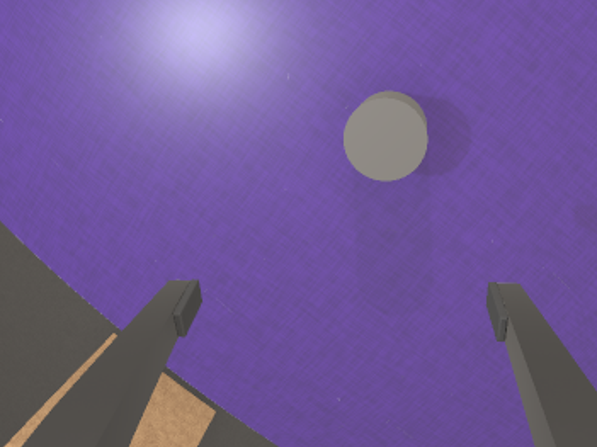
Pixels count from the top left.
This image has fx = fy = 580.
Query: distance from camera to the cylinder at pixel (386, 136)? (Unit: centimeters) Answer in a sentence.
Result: From the lens, the cylinder at pixel (386, 136) is about 31.3 cm away.
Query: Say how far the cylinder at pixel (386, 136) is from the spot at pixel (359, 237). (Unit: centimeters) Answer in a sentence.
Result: In the real scene, the cylinder at pixel (386, 136) and the spot at pixel (359, 237) are separated by 8.9 cm, point to point.
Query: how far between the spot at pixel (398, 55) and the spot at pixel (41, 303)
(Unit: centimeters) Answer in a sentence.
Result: The straight-line distance between the spot at pixel (398, 55) and the spot at pixel (41, 303) is 146.0 cm.
